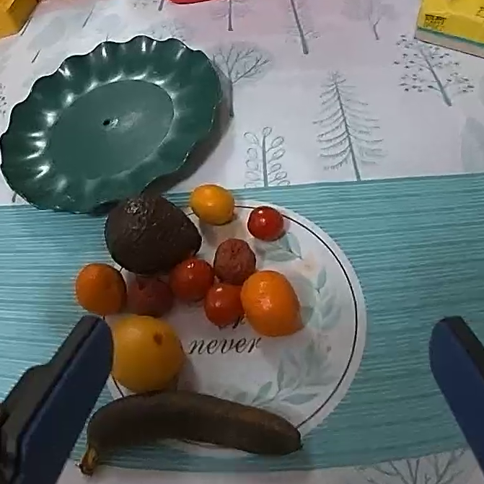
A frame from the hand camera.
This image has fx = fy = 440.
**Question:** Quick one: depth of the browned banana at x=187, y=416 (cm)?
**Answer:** 24.4cm

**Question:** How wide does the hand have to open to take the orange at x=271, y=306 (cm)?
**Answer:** 3.6cm

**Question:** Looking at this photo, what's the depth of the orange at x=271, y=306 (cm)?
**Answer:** 27.8cm

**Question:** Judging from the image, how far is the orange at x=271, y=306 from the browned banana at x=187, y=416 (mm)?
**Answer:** 89mm

